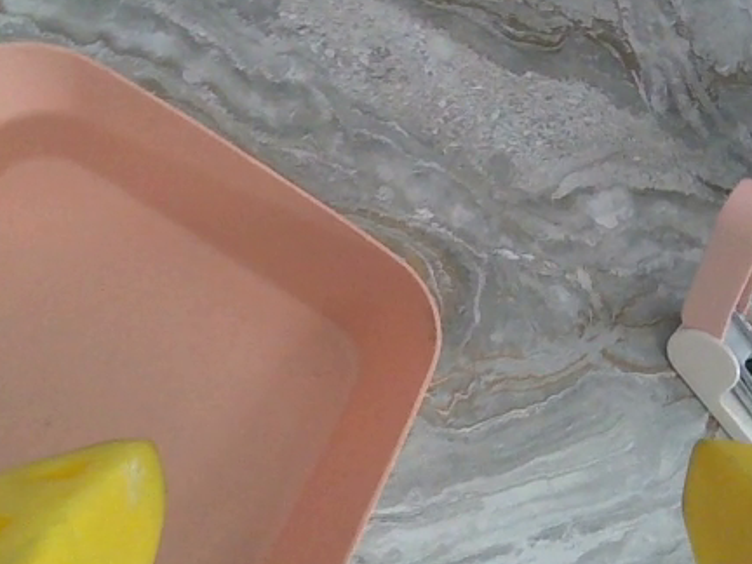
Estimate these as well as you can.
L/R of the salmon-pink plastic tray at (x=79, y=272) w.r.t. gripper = Left.
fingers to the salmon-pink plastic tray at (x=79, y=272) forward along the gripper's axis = 91 millimetres.
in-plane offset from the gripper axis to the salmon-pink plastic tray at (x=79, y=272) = 93 millimetres left and 20 millimetres down.
